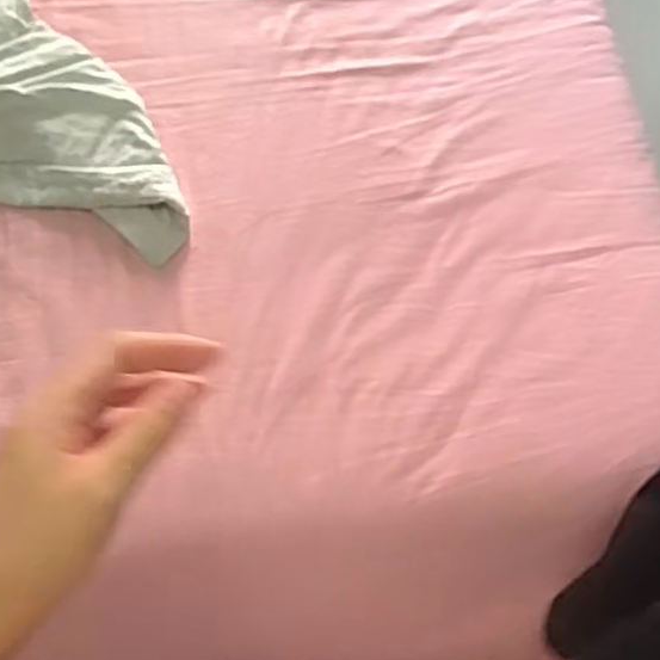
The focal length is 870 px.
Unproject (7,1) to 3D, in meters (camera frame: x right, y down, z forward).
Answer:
(-0.403, -0.410, 1.038)

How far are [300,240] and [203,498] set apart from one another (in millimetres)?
316

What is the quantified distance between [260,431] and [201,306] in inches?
6.45

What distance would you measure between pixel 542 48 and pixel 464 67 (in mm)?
105

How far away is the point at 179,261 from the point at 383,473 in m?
0.34

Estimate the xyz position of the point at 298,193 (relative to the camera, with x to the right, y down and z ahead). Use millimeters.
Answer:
(-38, -167, 1044)

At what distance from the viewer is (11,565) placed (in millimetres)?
321

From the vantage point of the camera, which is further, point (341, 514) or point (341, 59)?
point (341, 59)

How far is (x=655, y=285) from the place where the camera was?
1.01 meters

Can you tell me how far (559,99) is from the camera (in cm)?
107.7

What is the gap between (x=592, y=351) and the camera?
99.8cm

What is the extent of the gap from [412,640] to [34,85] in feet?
2.92

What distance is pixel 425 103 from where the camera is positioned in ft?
3.53

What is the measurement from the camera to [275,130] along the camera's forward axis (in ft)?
3.48

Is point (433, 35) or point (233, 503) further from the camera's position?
point (433, 35)

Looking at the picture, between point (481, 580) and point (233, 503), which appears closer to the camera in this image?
point (233, 503)

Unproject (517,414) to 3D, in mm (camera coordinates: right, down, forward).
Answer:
(205, 91, 970)

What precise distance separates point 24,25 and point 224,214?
1.146ft

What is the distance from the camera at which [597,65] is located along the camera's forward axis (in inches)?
42.88

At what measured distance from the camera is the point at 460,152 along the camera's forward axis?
1054mm

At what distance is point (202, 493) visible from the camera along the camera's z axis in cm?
94.2
